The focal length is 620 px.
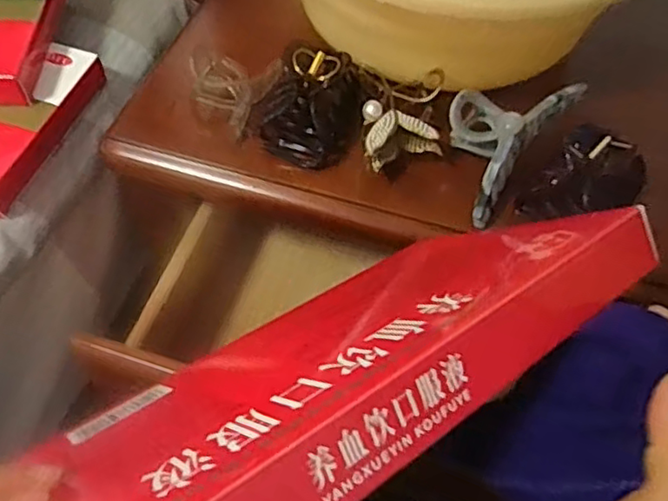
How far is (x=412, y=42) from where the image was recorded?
47.4 cm

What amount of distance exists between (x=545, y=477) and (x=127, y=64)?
1.575 feet

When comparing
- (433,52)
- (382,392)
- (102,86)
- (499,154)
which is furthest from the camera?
(102,86)

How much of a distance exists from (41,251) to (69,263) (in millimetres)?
34

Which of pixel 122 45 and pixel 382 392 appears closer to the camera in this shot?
pixel 382 392

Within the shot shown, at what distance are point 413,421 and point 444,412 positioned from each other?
14mm

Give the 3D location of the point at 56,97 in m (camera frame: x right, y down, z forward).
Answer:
(-0.219, -0.121, 0.484)

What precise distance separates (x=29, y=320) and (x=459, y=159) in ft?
1.168

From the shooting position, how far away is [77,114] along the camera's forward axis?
0.499m

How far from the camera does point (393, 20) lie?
0.460m

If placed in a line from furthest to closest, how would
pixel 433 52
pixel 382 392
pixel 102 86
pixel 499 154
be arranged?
pixel 102 86 → pixel 433 52 → pixel 499 154 → pixel 382 392

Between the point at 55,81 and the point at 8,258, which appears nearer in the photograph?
the point at 8,258

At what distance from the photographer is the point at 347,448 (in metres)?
0.197

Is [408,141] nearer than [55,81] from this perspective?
Yes

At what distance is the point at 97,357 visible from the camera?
39.4 centimetres

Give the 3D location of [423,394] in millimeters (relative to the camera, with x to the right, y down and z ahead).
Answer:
(31, 50, 215)

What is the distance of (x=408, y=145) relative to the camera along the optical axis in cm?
43.9

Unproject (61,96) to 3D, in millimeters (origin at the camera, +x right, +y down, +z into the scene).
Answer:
(-216, -122, 486)

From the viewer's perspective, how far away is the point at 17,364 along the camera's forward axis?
0.478 meters

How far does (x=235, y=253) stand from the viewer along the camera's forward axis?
0.582 meters

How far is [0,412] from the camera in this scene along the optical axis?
468 mm

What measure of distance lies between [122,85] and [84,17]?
8.6 cm

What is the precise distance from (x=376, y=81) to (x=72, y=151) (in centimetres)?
25.1
